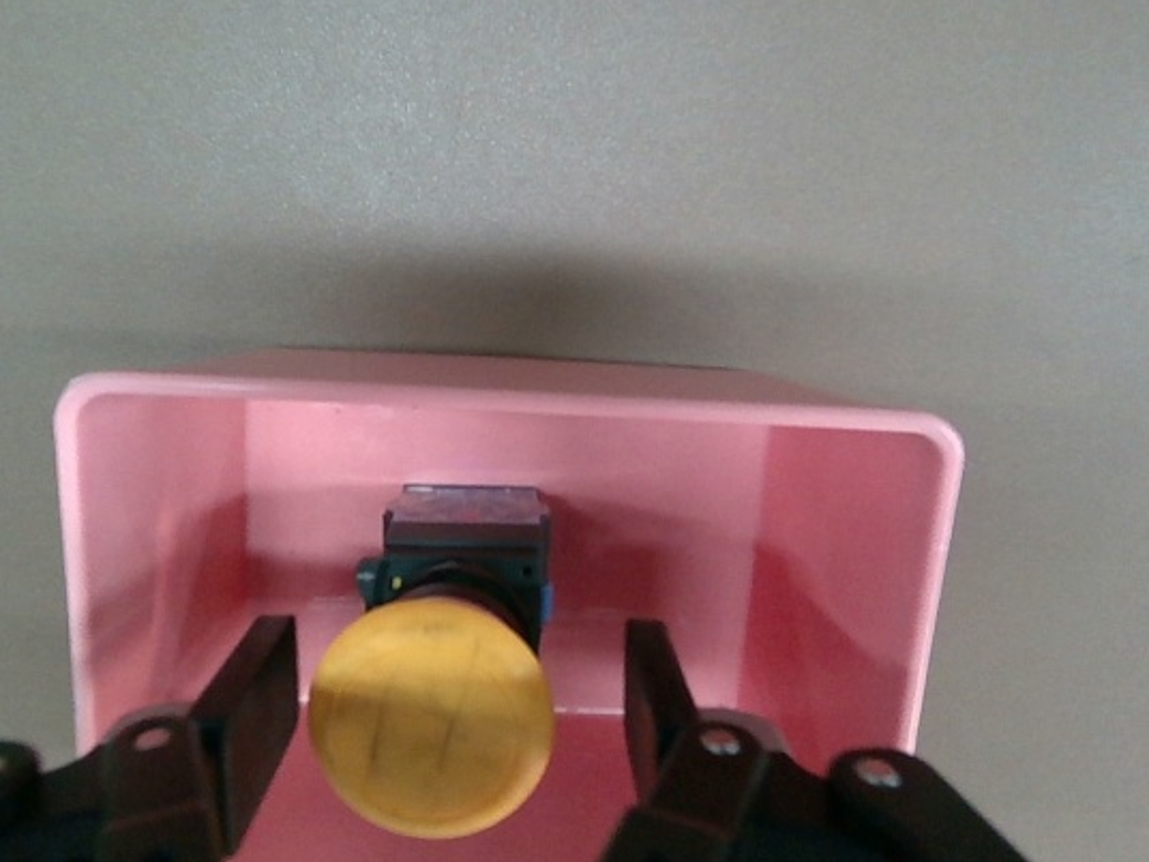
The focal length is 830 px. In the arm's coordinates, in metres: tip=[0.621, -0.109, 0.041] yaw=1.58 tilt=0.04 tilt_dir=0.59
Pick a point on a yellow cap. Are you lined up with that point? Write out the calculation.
Yellow cap: at (431, 745)
Where the gripper would land: (465, 661)
Offset right in the picture ≈ -0.004 m
Offset up in the picture ≈ 0.007 m, after correcting for the viewing angle (in raw pixels, the point is below the landing spot)
Picture right, in the arm's axes = (cos(yaw), sin(yaw)) = (cos(1.58), sin(1.58)) = (-0.009, 1.000)
Picture up, in the arm's axes = (-sin(yaw), cos(yaw)) = (-1.000, -0.009)
Move = offset right × picture right + offset up × picture up = -0.004 × (-0.009, 1.000) + 0.007 × (-1.000, -0.009) = (-0.007, -0.004) m
Target = tip + move = (0.621, -0.109) + (-0.007, -0.004) = (0.614, -0.113) m
Length of the move = √((-0.007)² + (-0.004)²) = 0.008 m
Lined up (within 0.02 m)? 0.008 < 0.02, so yes
